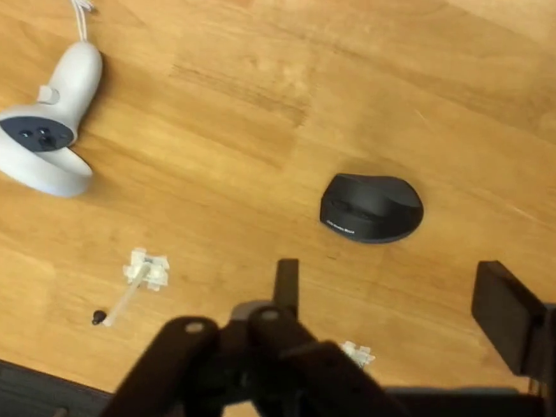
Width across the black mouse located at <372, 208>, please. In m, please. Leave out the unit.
0.066
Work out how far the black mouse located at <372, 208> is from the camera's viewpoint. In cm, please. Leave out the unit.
44.6
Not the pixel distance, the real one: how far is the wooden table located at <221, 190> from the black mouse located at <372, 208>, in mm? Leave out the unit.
154
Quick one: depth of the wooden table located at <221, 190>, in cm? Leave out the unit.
48.0
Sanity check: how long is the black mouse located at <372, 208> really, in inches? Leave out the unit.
4.1
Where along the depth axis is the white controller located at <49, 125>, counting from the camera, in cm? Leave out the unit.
42.0
